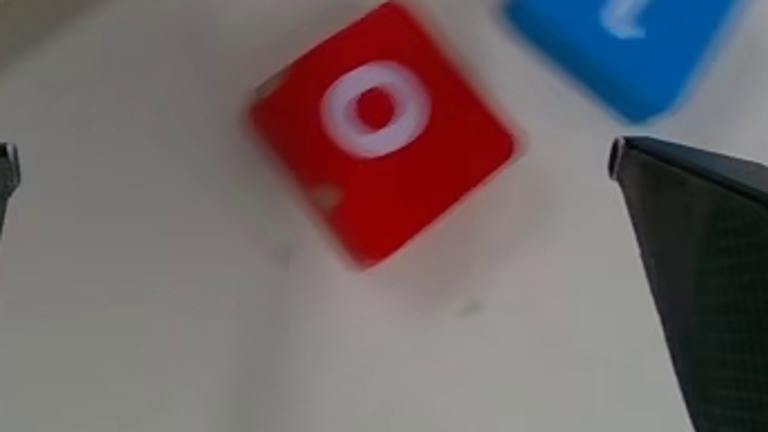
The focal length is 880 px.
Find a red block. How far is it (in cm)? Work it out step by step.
Location: (381, 130)
Edges: (317, 47), (444, 211)
Apparent span = √((444 − 317)² + (211 − 47)²) = 207 px
Actual span ≈ 3.4 cm
Depth = focal length × actual span / apparent span = 880 × 3.4 / 207 = 14.5 cm
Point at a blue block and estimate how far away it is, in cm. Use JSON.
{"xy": [628, 3], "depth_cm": 15.8}
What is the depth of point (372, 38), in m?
0.148
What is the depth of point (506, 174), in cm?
15.4
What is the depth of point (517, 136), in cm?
15.6
